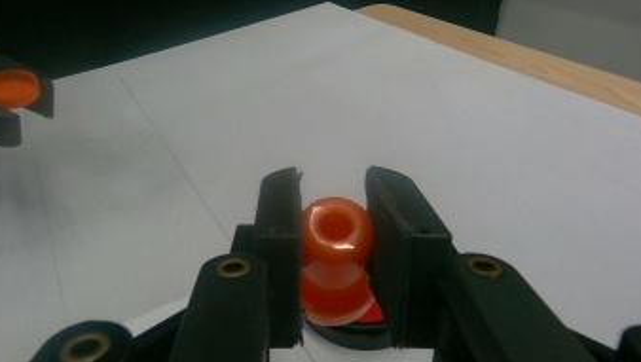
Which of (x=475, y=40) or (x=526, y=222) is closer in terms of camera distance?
(x=526, y=222)

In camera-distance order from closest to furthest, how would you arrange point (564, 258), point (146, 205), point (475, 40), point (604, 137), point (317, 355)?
point (317, 355) → point (564, 258) → point (146, 205) → point (604, 137) → point (475, 40)

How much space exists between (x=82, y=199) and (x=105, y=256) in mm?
62

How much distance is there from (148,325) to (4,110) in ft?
0.431

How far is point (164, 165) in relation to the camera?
0.969 feet

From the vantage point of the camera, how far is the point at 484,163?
0.278 m

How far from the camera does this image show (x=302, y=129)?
1.058 ft

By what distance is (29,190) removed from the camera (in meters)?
0.281

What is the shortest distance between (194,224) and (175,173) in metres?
0.058

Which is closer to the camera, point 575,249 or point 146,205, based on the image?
point 575,249

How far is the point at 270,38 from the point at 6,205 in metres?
0.311

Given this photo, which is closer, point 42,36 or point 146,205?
point 146,205

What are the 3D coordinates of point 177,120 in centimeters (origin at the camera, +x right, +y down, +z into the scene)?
(-12.2, -5.2, 34.4)

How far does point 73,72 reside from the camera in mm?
506

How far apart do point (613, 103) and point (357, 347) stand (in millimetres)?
325

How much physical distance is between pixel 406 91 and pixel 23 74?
27.7cm

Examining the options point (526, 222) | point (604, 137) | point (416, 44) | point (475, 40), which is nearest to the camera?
point (526, 222)

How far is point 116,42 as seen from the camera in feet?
1.769

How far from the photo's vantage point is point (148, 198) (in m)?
0.269

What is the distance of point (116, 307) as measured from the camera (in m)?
0.204

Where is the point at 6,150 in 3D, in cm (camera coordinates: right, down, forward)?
(-25.7, -2.5, 32.1)

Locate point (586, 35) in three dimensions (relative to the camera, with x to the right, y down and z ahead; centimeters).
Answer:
(87.3, -48.0, 139.5)

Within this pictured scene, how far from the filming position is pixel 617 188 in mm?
254
